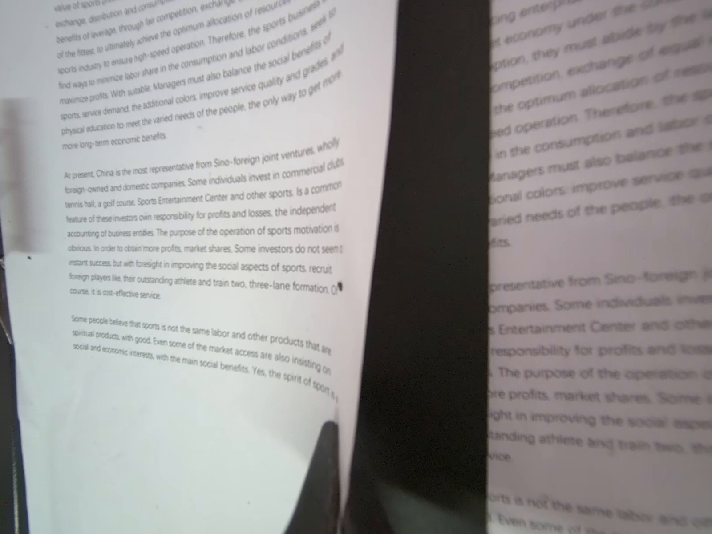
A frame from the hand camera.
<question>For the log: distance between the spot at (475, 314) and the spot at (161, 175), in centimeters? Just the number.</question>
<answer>13.3</answer>
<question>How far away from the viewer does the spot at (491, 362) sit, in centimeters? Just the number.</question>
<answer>9.9</answer>
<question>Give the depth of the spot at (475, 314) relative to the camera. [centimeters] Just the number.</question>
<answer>9.7</answer>
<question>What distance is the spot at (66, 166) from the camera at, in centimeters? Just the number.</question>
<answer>13.2</answer>
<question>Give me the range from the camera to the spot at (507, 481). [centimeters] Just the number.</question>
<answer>9.8</answer>
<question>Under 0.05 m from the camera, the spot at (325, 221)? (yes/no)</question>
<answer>no</answer>
